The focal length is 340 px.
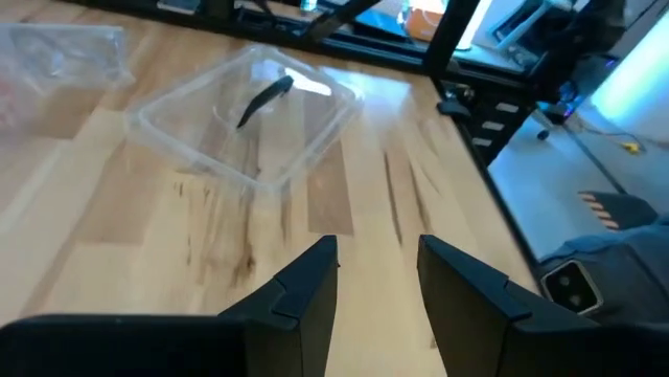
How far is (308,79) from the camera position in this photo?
1.619ft

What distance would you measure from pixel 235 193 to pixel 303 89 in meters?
0.214

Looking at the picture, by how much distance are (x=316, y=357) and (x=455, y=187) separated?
0.367 metres

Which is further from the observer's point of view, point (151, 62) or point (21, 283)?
point (151, 62)

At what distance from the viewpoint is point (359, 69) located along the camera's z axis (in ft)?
1.814

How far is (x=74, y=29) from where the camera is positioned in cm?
41.7

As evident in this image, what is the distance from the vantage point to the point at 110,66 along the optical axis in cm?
39.1

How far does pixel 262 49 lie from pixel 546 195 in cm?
181.0

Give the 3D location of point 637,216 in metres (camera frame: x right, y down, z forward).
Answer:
(1.681, 0.135, 1.877)

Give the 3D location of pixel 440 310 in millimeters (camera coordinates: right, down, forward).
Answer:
(26, 29, 84)

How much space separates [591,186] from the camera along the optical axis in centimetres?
198.6

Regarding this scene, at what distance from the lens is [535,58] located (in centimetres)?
66.9

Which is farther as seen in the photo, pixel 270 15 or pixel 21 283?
pixel 270 15

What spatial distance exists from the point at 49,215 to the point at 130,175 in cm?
6.5

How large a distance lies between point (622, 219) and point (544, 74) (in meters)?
1.705

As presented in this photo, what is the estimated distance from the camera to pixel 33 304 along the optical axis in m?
0.216

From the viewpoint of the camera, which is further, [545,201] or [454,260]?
[545,201]

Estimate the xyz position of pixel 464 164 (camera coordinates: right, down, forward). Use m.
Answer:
(0.167, -0.036, 0.445)

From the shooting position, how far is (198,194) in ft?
1.008

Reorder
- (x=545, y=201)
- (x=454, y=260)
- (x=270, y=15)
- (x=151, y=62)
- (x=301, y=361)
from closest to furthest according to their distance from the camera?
(x=301, y=361)
(x=454, y=260)
(x=151, y=62)
(x=270, y=15)
(x=545, y=201)

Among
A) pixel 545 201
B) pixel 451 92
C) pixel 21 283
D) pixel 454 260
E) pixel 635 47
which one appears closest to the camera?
pixel 454 260

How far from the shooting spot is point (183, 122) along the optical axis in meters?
0.365
